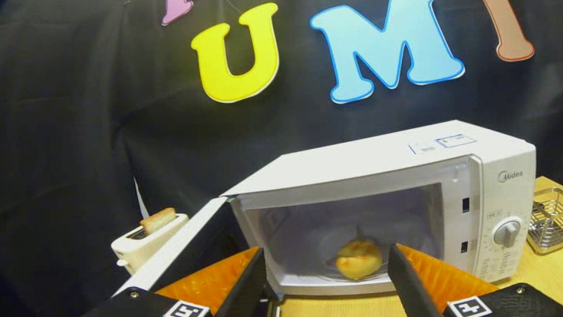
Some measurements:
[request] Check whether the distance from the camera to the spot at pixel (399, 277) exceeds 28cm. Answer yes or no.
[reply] No.
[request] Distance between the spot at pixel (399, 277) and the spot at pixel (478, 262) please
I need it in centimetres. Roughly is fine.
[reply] 21cm.
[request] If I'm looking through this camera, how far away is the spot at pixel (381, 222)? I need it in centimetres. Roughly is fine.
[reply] 44cm.
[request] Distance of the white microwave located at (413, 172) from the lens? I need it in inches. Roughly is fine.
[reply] 9in.
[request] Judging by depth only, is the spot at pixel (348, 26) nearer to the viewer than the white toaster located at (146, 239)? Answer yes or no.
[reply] No.
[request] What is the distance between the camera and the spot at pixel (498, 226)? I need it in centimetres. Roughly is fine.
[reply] 19cm.
